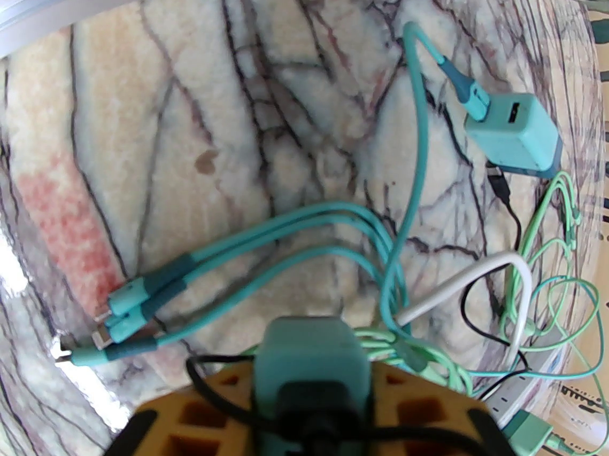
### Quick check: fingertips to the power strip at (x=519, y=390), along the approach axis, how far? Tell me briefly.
Something like 7.0cm.

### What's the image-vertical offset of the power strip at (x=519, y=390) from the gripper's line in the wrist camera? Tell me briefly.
18.0cm down.

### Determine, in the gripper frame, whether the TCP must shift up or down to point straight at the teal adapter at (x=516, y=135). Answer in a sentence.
Shift up.

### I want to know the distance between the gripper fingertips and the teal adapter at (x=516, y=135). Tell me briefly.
Close to 13.1cm.

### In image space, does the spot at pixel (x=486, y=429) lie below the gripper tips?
Yes.

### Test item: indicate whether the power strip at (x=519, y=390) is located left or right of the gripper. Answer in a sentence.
I'd say right.

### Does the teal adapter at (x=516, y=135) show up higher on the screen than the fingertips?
Yes.

